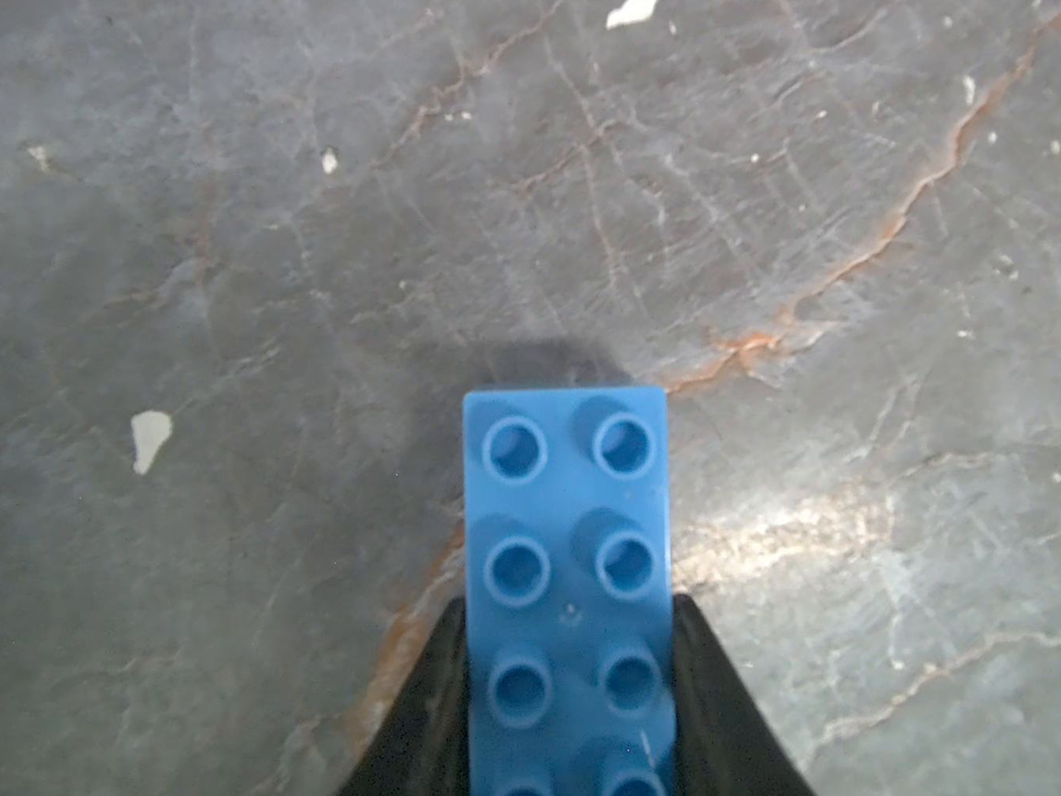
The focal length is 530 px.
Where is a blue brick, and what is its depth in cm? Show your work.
Pixel: (566, 454)
Edges: (466, 597), (670, 592)
Size in the image = √((670 - 466)² + (597 - 592)²) = 204 px
Actual size ≈ 3.1 cm
Depth = focal length · actual size / size in the image = 530 · 3.1 / 204 = 8.1 cm
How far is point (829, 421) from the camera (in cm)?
10.5
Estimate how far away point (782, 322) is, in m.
0.10
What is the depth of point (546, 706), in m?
0.08
